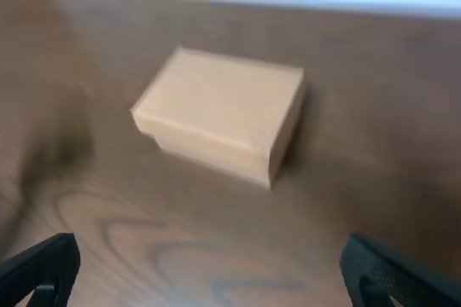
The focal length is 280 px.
Would the gripper still be short of the box at (216,109) after advancing 47cm in the direction it points?
Answer:
No
Would the tool's pointing direction hit within 4cm of the box at (216,109)?
Answer:
Yes
